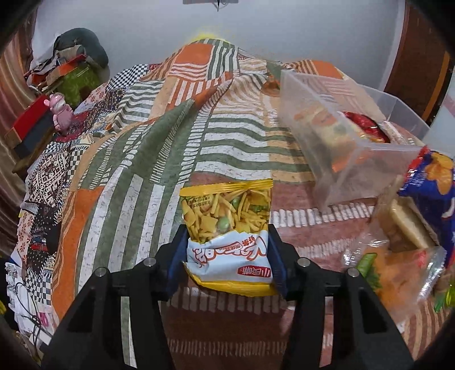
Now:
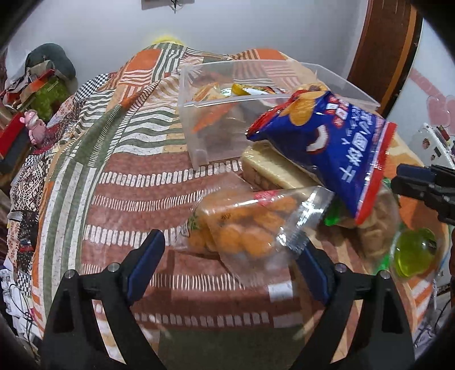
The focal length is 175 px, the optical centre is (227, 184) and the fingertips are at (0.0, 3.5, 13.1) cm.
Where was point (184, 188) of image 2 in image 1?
[314, 235]
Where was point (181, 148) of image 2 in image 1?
[294, 177]
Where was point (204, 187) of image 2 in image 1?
[339, 237]
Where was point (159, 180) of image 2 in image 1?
[278, 221]
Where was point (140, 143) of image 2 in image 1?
[236, 161]
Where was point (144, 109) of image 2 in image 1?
[222, 112]
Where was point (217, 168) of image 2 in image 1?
[344, 212]
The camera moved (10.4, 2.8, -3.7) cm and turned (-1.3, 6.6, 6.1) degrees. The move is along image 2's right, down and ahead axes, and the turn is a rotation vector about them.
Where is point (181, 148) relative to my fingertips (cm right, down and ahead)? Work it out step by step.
Match in image 1: (294, 177)
Lens distortion: small
Corrected for the turn = (294, 177) rotated by (1.3, -6.6, -6.1) degrees = (271, 168)
Parallax in x = 271 - 181 = 90 px
Pixels from centre = 271 - 227 = 44 px
Depth = (focal length * move right - pixels from centre * move ahead) / parallax = (175 * 10.4 - 44 * (-3.7)) / 90 = (1820 - (-162.8)) / 90 = 1982.8 / 90 = 22.0 cm
Right of the camera ~ -6.0 cm
Down from the camera ~ -4.7 cm
Offset = (right, down, depth) - fingertips = (-6.0, -4.7, 22.0) - (0.0, 3.5, 13.1) = (-6.0, -8.2, 8.9) cm
Would closing now pinch that exact spot? no
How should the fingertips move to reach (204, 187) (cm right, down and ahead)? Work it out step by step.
Match in image 1: (339, 237)
Lens distortion: too large to triangulate
Estimated depth ~ 16.8 cm
Right of the camera = (x - centre x) * depth / focal length = (204 - 227) * 16.8 / 175 = -2.2 cm
Down from the camera = (y - centre y) * depth / focal length = (187 - 184) * 16.8 / 175 = 0.3 cm
Offset = (right, down, depth) - fingertips = (-2.2, 0.3, 16.8) - (0.0, 3.5, 13.1) = (-2.2, -3.2, 3.7) cm
Would closing now pinch that exact spot? no
